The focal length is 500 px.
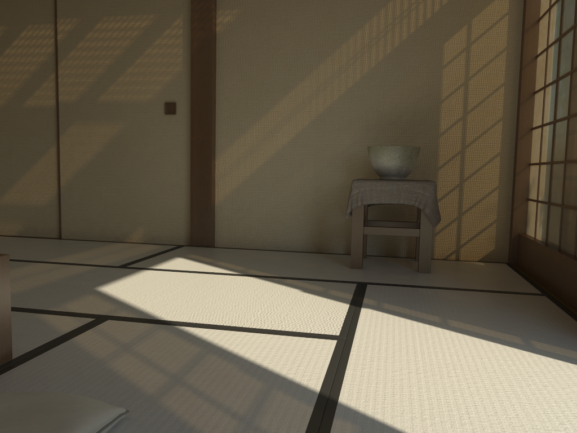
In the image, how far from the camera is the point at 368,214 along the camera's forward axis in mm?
3917

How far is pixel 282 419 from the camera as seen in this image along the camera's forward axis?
4.22ft

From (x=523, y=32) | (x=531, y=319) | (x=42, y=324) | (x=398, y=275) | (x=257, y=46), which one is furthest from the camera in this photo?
(x=257, y=46)

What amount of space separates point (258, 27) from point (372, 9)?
0.90 metres

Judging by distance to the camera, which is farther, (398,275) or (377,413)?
(398,275)

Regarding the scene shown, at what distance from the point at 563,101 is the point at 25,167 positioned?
4.33 metres

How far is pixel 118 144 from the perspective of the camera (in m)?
4.32

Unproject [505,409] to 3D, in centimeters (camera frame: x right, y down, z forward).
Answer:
(59, 53, 136)

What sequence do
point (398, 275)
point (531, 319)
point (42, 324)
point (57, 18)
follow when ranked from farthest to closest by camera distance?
point (57, 18), point (398, 275), point (531, 319), point (42, 324)

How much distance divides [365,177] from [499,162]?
0.98 metres

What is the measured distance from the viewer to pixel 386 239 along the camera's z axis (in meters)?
3.90

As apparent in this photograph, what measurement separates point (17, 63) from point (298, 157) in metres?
2.72

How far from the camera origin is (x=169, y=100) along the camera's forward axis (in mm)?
4186

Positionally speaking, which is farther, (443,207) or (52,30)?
(52,30)

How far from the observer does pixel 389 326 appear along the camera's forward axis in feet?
6.83

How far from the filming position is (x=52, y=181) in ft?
14.8

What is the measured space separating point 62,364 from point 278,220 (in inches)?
102

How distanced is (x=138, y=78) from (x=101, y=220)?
4.21ft

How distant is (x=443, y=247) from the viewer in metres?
3.82

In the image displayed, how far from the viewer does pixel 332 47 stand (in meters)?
3.87

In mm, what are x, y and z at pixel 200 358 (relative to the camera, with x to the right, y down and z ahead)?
(-297, 480, 1685)

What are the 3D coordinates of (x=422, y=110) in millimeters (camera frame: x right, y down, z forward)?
(1009, -801, 3768)
